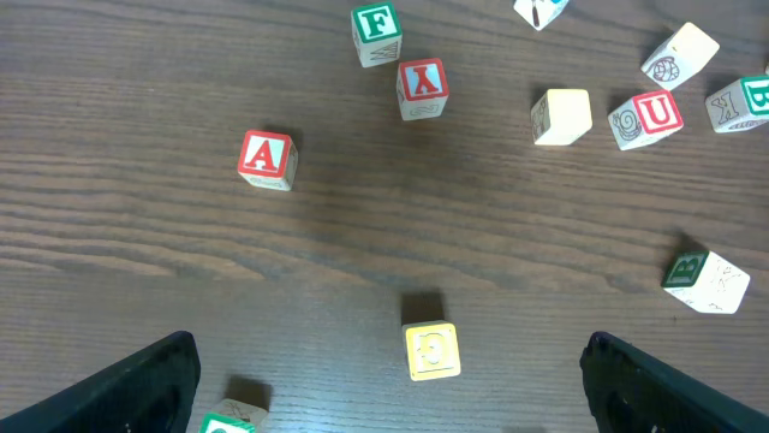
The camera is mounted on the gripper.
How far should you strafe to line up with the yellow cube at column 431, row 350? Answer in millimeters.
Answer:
Probably 27 mm to the right.
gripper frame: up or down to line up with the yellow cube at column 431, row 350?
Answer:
It's down in the gripper's frame.
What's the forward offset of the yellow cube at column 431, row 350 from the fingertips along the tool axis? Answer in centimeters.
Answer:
Approx. 10.2 cm.
